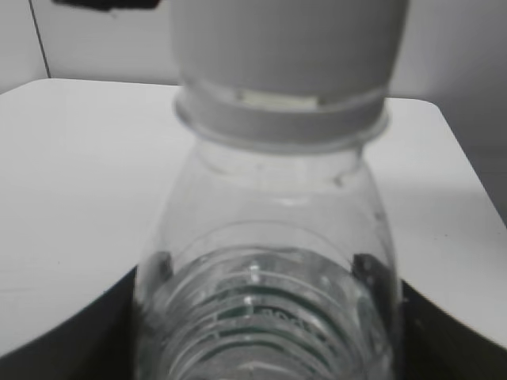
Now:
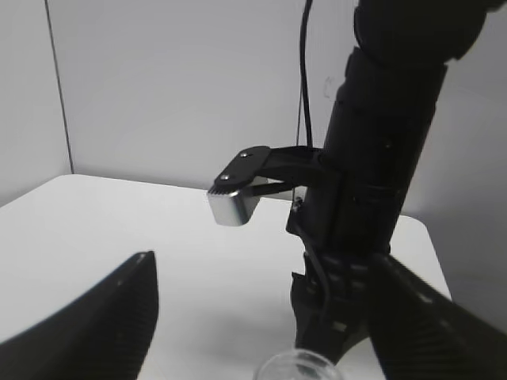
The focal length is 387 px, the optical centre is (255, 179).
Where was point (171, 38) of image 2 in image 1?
out of view
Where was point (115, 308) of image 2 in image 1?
on the gripper
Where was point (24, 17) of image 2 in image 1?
out of view
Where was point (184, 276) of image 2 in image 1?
[173, 156]
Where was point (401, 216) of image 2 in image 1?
[411, 100]
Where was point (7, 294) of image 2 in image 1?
out of view
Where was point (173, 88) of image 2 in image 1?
out of view
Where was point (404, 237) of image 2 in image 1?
[416, 117]
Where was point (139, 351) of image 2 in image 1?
on the gripper
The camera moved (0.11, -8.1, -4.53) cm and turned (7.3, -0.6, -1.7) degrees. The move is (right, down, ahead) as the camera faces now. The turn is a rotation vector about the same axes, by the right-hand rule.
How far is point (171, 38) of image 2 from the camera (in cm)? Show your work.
Same point in image 1: out of view, so can't triangulate
Estimated depth ≈ 54.3 cm
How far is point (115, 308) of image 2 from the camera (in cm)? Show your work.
Same point in image 1: it moves with the camera, so can't triangulate
Estimated depth ≈ 8.9 cm
